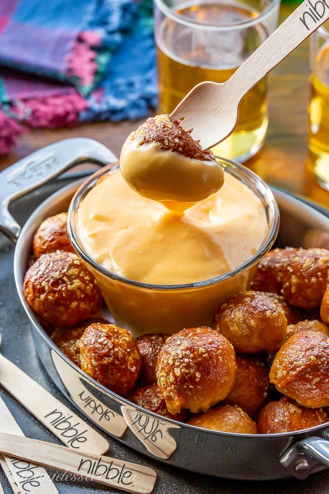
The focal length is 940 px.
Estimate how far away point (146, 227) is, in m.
0.479
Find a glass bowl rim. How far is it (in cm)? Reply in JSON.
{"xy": [239, 269], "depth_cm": 46.1}
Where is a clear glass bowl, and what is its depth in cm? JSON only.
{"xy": [173, 298], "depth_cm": 46.7}
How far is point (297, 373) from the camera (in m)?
0.426
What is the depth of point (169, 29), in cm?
61.4
